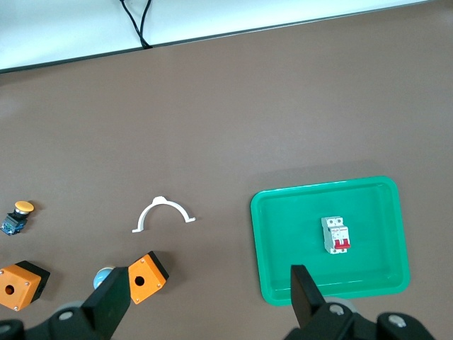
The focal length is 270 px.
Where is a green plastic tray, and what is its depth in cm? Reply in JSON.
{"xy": [287, 214], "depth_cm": 64.5}
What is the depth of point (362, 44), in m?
0.65
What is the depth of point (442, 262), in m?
0.63
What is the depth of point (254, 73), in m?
0.66
